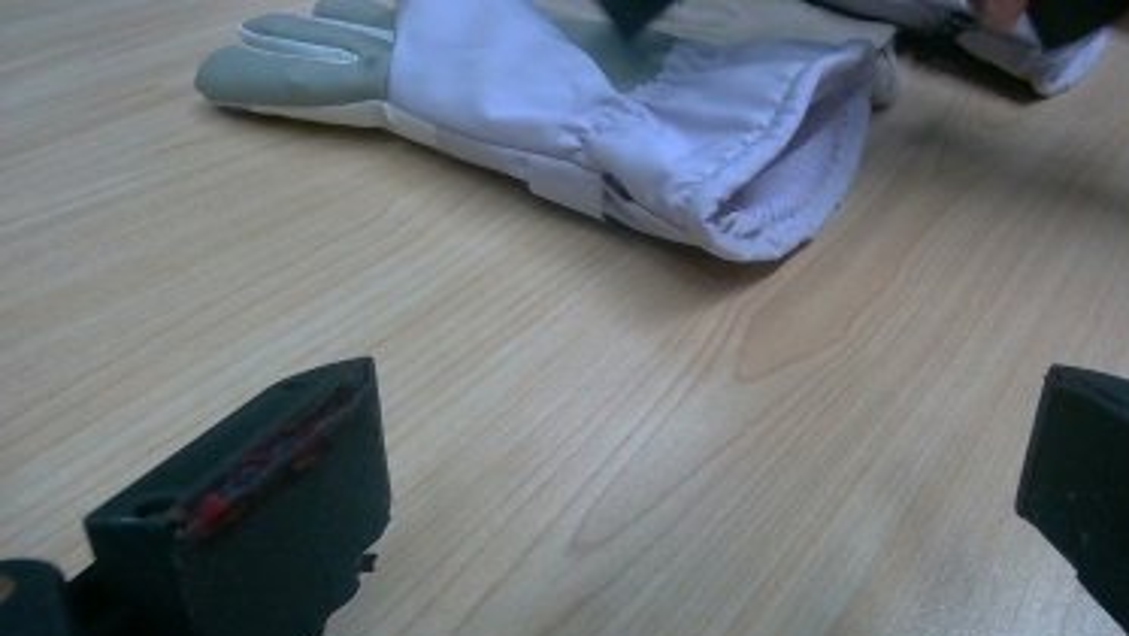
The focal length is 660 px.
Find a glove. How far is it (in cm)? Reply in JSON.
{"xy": [691, 140], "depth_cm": 18.9}
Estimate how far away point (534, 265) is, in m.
0.20
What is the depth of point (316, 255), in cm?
19.7
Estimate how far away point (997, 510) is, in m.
0.14
